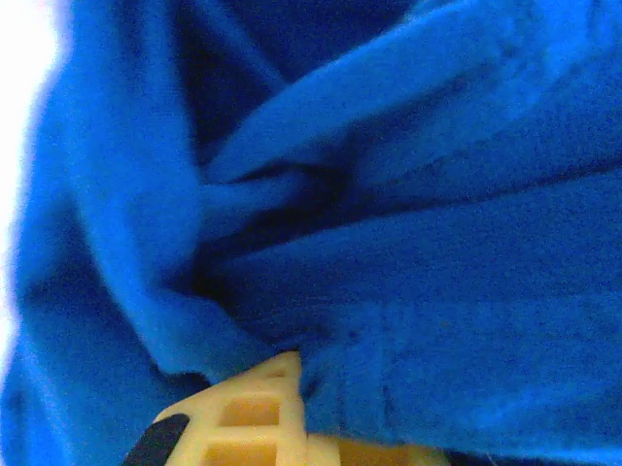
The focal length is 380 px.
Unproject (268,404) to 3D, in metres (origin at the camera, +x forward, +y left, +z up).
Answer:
(0.071, 0.007, -0.031)

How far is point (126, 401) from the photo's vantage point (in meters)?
0.106

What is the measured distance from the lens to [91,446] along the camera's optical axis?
0.349 ft

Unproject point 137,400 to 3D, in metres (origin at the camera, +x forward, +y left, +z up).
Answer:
(0.106, 0.047, -0.046)

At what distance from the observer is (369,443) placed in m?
0.059

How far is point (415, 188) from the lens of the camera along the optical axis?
9.2 centimetres

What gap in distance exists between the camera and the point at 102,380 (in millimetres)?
105

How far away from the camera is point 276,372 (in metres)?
0.080

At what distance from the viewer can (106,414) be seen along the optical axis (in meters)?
0.106

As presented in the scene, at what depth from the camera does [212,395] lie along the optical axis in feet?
0.233

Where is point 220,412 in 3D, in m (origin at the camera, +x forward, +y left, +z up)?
(0.067, 0.015, -0.031)

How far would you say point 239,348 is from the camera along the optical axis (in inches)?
3.48
